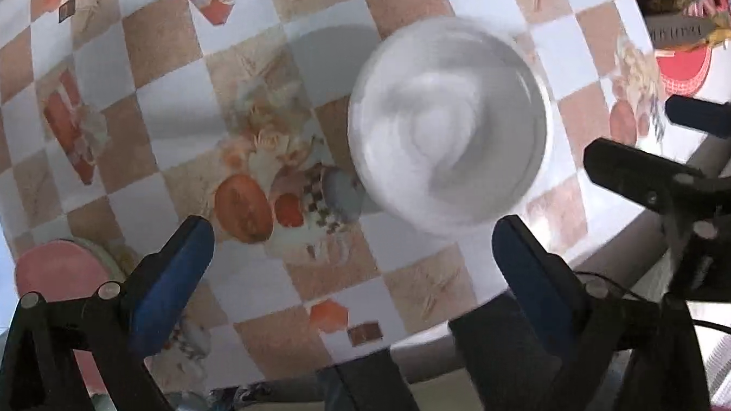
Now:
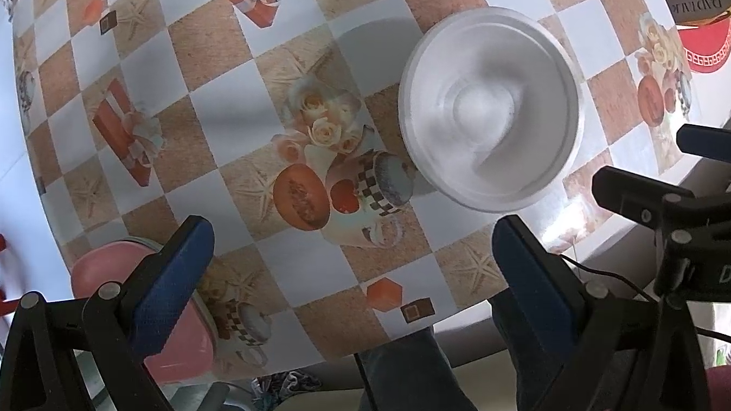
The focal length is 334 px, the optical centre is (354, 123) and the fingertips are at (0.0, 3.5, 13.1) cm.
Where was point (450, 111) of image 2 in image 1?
[406, 126]
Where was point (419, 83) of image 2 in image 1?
[373, 94]
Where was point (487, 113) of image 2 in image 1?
[446, 130]
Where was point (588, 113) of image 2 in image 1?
[556, 135]
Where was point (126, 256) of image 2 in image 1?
[66, 256]
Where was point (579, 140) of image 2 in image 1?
[545, 163]
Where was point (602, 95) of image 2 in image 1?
[572, 117]
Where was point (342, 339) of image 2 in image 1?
[284, 358]
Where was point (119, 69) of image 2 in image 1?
[71, 59]
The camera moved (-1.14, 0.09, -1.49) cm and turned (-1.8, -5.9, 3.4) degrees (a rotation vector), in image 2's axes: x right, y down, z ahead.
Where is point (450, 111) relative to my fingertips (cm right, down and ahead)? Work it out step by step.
Same point in image 1: (406, 126)
Lens distortion: small
Without the rotation = (406, 126) rotated by (1.8, 5.9, -3.4) degrees = (442, 111)
Parallax in x = 442 - 450 = -8 px, too small to triangulate
Depth by eye ≈ 22.4 cm
Right of the camera ≈ 6.6 cm
Down from the camera ≈ -0.8 cm
Offset = (right, down, depth) - fingertips = (6.6, -0.8, 22.4) - (0.0, 3.5, 13.1) = (6.6, -4.3, 9.3) cm
Is that point where the fingertips would close? no
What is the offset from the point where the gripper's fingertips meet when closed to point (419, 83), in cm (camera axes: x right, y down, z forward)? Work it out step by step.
Same point in image 1: (373, 94)
Lens distortion: too large to triangulate
Depth by eye ≈ 18.6 cm
Right of the camera = (x - centre x) × depth / focal length = (419 - 354) × 18.6 / 334 = 3.6 cm
Down from the camera = (y - centre y) × depth / focal length = (83 - 123) × 18.6 / 334 = -2.2 cm
Offset = (right, down, depth) - fingertips = (3.6, -2.2, 18.6) - (0.0, 3.5, 13.1) = (3.6, -5.7, 5.5) cm
Is that point where the fingertips would close? no
